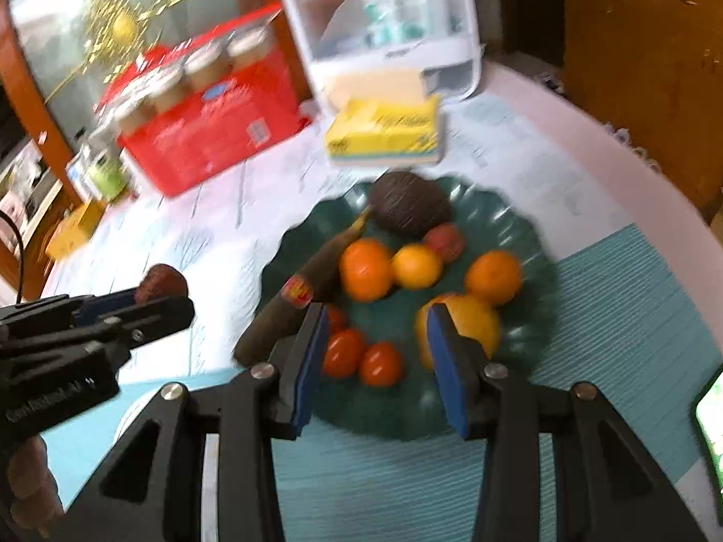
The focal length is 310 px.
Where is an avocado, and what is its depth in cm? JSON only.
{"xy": [408, 204], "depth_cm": 24.8}
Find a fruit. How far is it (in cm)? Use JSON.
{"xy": [493, 278], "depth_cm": 20.3}
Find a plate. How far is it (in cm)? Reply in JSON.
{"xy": [406, 411], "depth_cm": 17.2}
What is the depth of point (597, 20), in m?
1.11
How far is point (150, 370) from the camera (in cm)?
23.7
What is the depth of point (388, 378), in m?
0.18
